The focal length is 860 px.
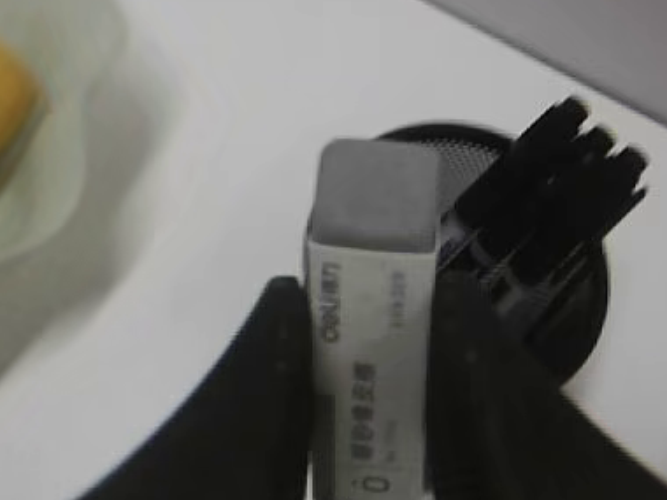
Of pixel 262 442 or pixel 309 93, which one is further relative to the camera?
pixel 309 93

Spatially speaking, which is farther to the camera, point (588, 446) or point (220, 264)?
point (220, 264)

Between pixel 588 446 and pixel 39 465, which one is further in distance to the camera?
pixel 39 465

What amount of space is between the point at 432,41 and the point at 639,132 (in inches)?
3.88

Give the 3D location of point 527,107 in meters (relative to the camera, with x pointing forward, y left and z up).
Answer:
(0.363, -0.083, 0.061)

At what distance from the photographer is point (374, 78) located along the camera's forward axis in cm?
36.5

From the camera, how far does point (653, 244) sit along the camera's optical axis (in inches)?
13.02

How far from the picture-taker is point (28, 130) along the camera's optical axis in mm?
344

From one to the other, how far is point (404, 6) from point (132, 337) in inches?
7.58

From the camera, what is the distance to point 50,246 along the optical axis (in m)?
0.317

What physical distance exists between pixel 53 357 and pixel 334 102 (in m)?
0.146

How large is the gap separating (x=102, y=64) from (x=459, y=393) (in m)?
0.299

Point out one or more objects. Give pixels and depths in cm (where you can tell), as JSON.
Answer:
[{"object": "black pens", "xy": [573, 172]}, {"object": "grey eraser", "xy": [376, 306], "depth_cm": 10.7}]

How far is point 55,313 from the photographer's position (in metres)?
0.307

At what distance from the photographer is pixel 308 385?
0.344ft

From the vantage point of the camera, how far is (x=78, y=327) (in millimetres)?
305

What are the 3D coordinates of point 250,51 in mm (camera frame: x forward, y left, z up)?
(366, 36, 85)

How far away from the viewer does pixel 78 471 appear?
0.286 meters
